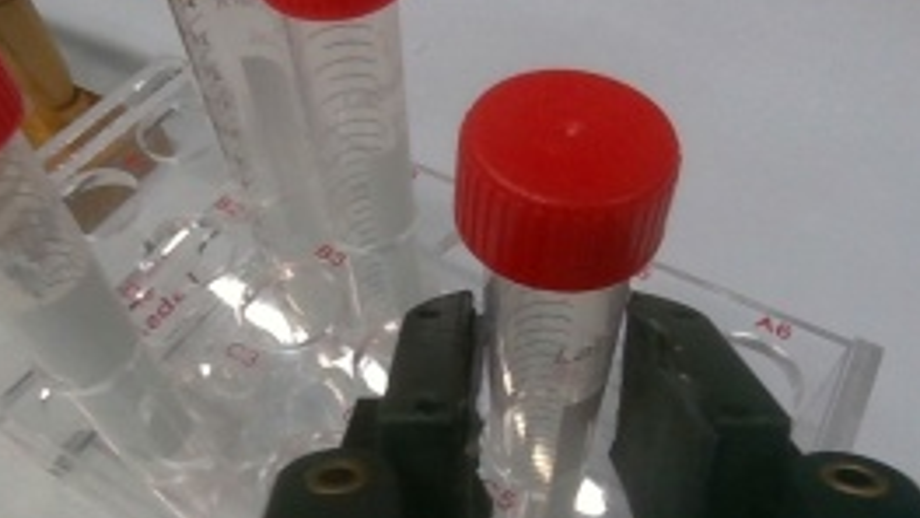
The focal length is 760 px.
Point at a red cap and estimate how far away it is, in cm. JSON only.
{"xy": [571, 152], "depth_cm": 6.3}
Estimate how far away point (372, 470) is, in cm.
7.1
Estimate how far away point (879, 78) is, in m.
0.267
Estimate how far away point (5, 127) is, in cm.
8.7
